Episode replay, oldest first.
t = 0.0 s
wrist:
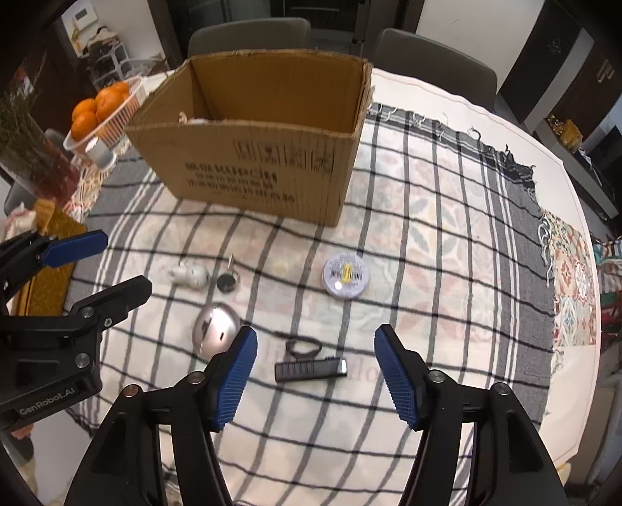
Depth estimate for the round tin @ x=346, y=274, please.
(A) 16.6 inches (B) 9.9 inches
(B)
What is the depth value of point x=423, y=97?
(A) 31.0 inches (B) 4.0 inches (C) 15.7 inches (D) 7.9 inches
(C)
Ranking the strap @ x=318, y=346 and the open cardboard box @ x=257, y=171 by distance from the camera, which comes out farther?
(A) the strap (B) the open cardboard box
(A)
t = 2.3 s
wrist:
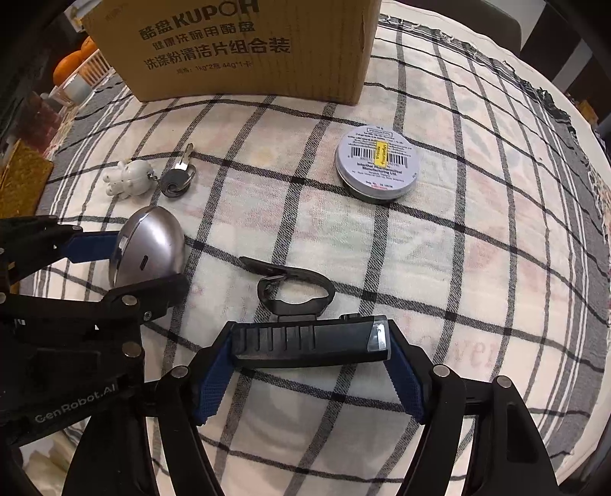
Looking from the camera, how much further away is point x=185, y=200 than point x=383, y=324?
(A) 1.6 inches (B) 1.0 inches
(A)
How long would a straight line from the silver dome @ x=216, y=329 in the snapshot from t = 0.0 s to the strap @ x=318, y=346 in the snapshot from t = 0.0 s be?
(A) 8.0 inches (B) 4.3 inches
(B)
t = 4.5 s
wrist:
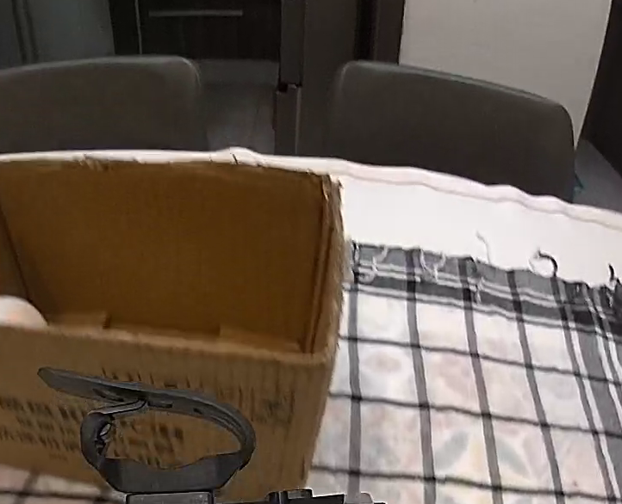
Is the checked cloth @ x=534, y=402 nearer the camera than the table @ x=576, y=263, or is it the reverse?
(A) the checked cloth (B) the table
(A)
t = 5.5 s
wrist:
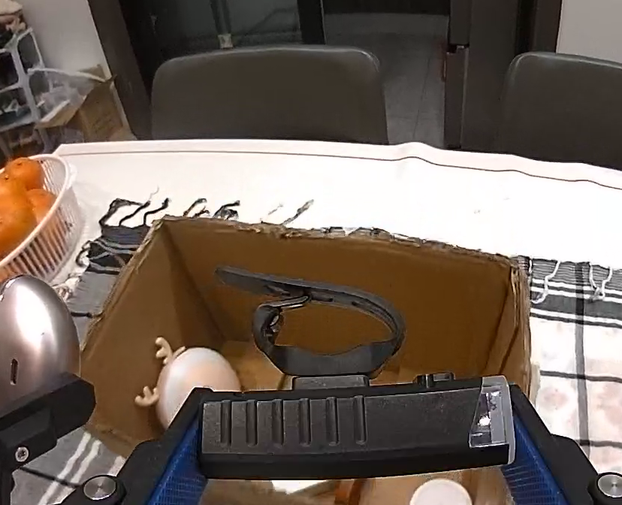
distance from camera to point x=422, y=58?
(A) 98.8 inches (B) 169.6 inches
(A)
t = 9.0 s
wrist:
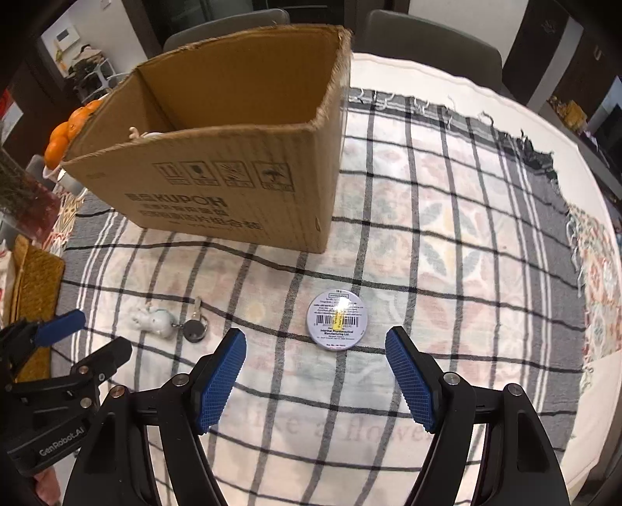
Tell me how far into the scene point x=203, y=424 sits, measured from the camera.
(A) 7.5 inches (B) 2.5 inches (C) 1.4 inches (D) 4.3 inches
(B)
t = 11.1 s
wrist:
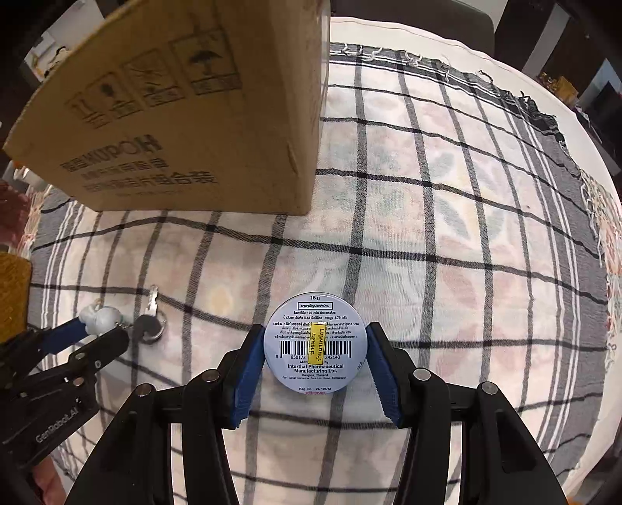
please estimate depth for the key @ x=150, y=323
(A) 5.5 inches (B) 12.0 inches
(A)
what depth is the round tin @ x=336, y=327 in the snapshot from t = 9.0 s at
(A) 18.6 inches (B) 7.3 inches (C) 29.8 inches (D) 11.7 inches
(B)
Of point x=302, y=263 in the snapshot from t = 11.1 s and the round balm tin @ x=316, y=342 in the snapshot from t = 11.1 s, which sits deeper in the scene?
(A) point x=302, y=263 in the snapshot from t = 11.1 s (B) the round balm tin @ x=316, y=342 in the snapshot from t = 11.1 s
(A)
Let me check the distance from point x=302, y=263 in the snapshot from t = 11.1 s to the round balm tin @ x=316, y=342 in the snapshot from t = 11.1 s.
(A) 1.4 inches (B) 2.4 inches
(B)
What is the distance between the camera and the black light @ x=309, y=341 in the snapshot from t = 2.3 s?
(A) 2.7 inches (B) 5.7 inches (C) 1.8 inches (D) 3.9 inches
(D)
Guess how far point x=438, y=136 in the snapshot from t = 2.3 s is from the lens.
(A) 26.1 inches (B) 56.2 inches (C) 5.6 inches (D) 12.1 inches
(C)
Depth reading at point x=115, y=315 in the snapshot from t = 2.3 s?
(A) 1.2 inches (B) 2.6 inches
(B)
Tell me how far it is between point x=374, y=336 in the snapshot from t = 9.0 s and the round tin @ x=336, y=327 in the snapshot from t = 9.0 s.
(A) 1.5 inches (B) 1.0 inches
(A)
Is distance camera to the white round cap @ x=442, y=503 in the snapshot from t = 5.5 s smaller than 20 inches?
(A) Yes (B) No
(A)
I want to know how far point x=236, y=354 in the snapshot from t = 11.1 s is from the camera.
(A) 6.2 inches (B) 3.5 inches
(B)
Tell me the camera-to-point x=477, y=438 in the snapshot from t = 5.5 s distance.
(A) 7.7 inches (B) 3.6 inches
(B)
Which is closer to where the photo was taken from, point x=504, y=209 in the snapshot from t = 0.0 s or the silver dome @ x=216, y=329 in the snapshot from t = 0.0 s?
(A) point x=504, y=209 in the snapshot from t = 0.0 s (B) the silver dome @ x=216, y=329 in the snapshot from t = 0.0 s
(B)
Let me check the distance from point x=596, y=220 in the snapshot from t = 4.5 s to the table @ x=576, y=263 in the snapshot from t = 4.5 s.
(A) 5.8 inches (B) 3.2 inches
(A)
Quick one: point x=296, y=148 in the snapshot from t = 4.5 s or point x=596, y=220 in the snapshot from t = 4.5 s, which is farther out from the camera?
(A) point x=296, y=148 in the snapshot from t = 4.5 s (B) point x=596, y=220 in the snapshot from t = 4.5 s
(A)
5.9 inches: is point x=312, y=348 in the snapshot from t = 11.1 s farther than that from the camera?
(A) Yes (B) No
(B)
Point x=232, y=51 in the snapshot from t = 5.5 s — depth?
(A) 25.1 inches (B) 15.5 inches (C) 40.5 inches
(A)
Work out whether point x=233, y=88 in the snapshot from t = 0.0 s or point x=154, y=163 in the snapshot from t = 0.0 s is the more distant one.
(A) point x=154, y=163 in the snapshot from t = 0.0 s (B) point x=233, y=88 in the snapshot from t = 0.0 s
(B)
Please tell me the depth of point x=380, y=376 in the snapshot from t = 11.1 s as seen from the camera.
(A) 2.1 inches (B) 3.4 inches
(B)
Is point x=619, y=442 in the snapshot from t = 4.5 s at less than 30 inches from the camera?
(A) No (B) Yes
(B)
